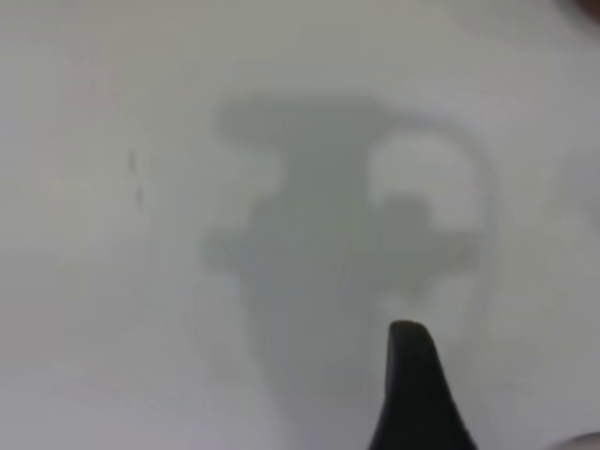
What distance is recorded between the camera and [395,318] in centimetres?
35.2

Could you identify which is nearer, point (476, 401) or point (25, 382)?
point (476, 401)

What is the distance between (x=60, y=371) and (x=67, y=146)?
0.477 ft

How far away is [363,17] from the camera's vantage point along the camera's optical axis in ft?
1.077

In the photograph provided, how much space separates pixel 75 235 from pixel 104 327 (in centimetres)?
6.1

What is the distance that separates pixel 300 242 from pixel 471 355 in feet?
0.409

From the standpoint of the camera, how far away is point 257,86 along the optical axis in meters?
0.338

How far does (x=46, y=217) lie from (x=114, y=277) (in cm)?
5.6

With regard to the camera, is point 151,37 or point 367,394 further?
point 151,37

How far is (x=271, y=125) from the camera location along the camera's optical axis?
341mm

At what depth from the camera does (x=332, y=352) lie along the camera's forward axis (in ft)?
1.177

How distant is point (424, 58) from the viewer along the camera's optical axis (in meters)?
0.329

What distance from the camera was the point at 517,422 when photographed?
0.356 metres

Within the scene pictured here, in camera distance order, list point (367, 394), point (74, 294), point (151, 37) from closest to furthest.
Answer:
point (367, 394), point (151, 37), point (74, 294)

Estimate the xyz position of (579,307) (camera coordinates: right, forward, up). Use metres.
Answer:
(0.161, 0.342, -0.044)

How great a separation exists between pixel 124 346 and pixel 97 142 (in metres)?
0.129

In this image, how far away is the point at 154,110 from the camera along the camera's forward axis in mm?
345

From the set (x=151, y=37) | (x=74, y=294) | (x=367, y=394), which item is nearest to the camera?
(x=367, y=394)

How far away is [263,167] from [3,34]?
174 mm

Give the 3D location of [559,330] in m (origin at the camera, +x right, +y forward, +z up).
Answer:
(0.150, 0.345, -0.059)

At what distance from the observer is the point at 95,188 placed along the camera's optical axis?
35.5cm

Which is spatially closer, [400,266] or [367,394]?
[367,394]

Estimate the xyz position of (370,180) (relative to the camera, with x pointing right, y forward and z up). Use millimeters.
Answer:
(38, 341, 31)
